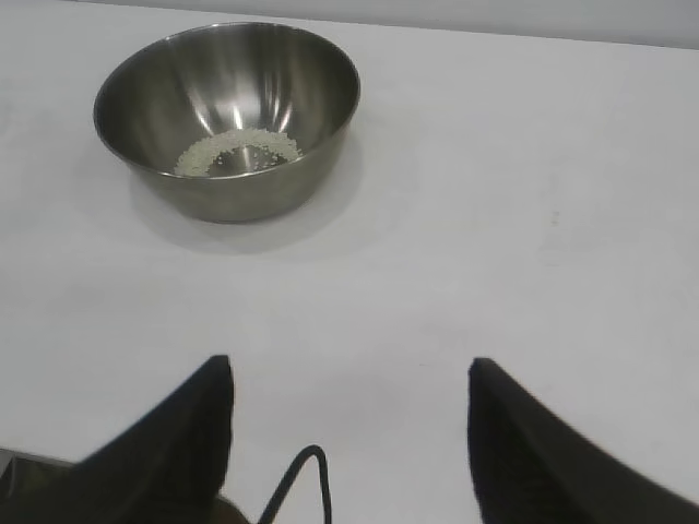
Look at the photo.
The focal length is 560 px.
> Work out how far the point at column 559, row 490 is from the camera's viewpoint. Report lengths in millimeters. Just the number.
76
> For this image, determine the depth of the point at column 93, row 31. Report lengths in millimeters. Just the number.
682
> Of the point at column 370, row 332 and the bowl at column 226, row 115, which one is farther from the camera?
bowl at column 226, row 115
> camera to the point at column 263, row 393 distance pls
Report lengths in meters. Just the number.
0.361
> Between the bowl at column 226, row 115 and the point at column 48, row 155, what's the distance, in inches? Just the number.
6.7
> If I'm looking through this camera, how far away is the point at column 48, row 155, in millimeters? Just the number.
526
